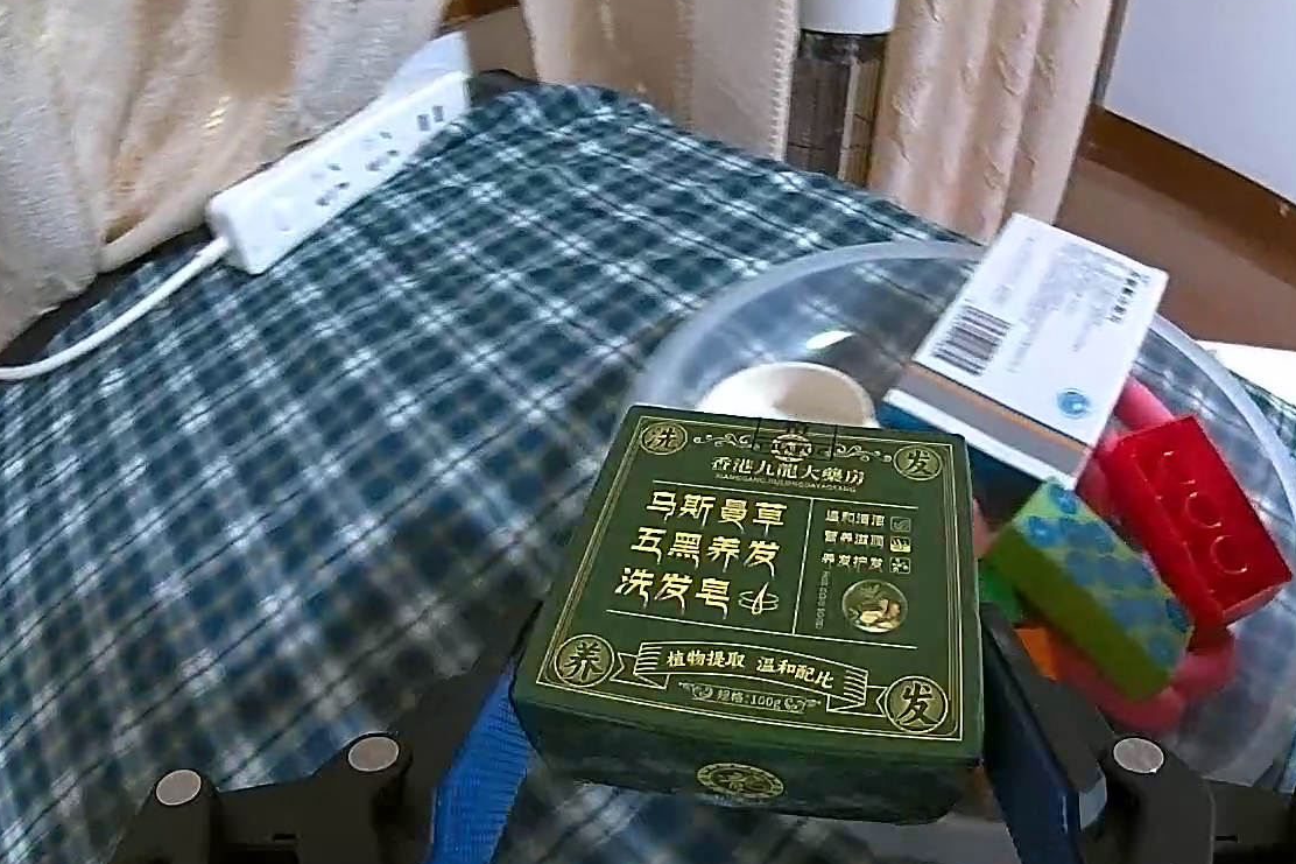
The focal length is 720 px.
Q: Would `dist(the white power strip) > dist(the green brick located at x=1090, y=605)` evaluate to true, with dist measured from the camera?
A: yes
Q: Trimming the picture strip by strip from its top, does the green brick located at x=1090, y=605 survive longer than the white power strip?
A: yes
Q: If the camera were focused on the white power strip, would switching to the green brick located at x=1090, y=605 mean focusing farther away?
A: no
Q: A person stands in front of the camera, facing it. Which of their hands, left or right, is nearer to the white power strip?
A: right
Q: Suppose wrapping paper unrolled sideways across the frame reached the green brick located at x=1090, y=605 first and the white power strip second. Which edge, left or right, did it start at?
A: right
